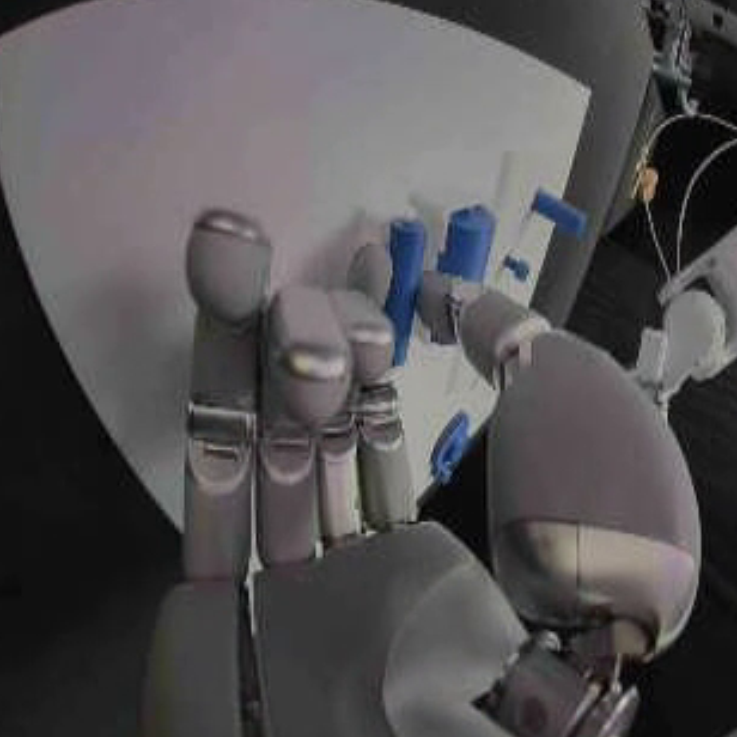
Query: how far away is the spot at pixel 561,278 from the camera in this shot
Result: 0.440 m
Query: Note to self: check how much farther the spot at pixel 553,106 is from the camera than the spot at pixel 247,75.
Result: 0.107 m
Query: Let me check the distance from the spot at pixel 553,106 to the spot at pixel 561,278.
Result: 0.311 m
